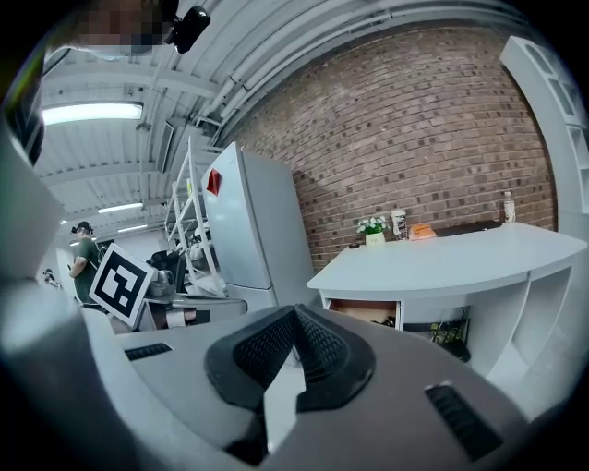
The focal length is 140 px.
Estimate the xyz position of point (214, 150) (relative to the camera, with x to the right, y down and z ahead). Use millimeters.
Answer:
(-770, -825, 1118)

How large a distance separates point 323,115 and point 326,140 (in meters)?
0.224

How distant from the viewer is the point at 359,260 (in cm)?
63.4

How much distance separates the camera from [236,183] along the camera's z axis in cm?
67.9

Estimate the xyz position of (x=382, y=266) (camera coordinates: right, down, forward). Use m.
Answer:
(0.350, 0.123, 0.495)

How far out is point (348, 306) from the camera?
0.596 meters

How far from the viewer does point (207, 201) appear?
0.893m

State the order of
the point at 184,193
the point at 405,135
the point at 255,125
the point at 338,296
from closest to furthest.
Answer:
the point at 338,296 → the point at 405,135 → the point at 255,125 → the point at 184,193

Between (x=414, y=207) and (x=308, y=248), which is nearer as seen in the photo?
(x=414, y=207)

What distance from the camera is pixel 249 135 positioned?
4.496 ft

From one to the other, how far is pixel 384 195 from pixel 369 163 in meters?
0.231

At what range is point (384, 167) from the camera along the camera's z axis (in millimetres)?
754

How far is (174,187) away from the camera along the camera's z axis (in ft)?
4.813

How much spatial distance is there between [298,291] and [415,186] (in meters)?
1.026

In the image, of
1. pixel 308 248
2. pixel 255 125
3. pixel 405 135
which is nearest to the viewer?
pixel 405 135

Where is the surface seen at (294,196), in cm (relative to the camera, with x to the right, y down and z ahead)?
(-0.4, -30.6, 106.4)

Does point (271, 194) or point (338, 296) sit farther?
point (271, 194)

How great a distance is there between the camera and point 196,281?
1496 millimetres

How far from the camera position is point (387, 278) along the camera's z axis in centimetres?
40.0

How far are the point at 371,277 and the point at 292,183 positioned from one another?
35.27 inches

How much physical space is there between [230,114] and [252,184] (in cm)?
131.9

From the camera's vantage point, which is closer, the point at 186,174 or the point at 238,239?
the point at 238,239

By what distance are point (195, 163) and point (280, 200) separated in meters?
1.008
